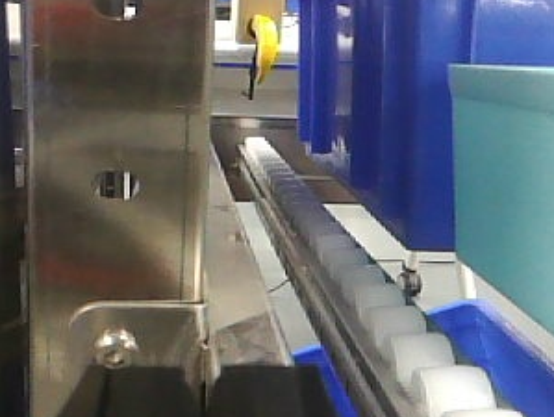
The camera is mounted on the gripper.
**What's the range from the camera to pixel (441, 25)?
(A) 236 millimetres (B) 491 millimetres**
(B)

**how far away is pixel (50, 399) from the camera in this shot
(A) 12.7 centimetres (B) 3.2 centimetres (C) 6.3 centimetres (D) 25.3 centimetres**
(D)

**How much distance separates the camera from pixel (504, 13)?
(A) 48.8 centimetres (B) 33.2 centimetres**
(A)

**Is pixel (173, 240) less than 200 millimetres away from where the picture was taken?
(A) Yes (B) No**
(B)

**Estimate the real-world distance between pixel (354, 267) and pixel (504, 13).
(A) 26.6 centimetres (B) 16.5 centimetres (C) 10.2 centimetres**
(B)

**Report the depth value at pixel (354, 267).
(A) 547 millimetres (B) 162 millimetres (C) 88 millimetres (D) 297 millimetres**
(A)

